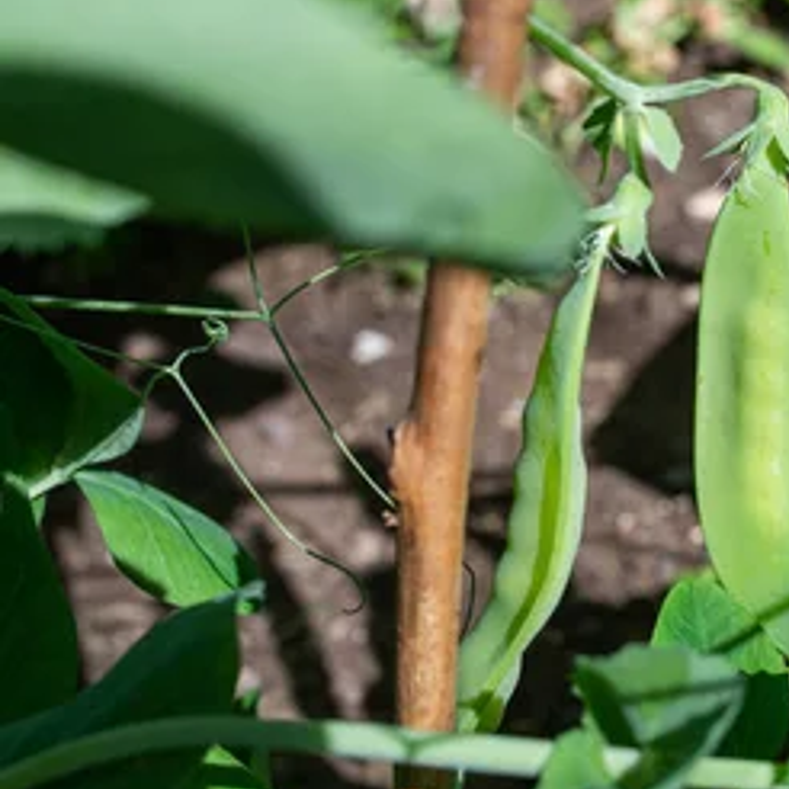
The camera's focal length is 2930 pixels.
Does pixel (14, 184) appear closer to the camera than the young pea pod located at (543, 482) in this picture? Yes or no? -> Yes.
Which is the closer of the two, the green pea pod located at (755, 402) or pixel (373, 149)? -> Pixel (373, 149).
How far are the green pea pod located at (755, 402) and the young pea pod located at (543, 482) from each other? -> 3.4 cm.
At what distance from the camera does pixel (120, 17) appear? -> 27.7 cm.
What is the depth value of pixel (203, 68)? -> 27.5 cm.
